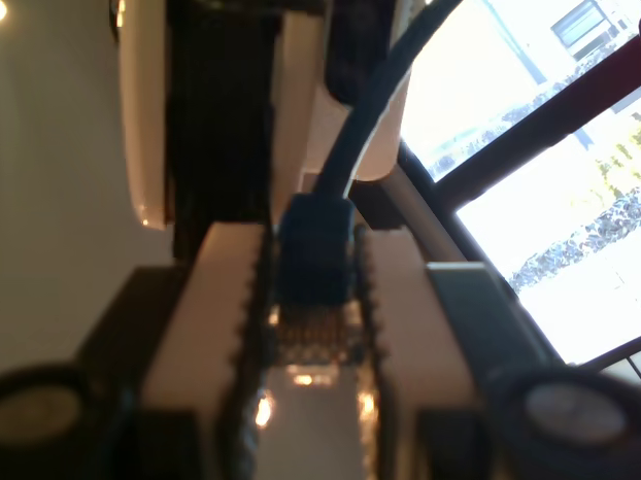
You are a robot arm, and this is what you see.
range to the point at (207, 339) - 8.5 centimeters
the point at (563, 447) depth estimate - 6.7 centimeters
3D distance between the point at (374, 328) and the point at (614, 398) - 3.2 centimeters
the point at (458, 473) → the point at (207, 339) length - 3.7 centimeters
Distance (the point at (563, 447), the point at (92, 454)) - 5.1 centimeters
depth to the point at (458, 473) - 6.5 centimeters
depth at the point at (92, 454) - 7.0 centimeters
